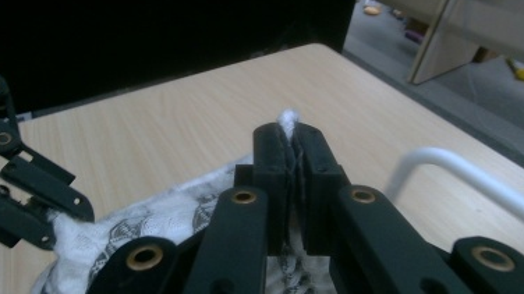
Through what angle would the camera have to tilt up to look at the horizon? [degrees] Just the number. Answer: 46
